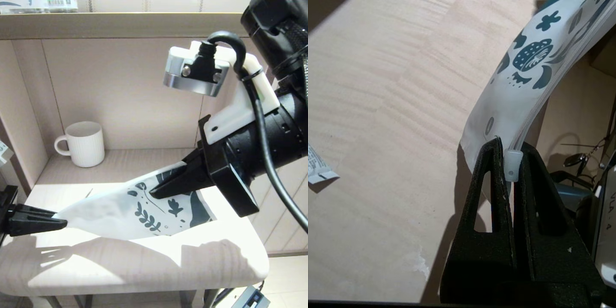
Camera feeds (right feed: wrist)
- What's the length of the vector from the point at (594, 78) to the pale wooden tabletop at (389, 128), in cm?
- around 149.9 cm
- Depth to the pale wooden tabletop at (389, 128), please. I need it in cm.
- around 21.0 cm
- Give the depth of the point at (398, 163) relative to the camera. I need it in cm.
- around 19.9 cm
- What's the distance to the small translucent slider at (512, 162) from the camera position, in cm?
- around 10.9 cm
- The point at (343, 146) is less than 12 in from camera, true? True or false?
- true
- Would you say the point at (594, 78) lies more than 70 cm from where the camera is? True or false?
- true
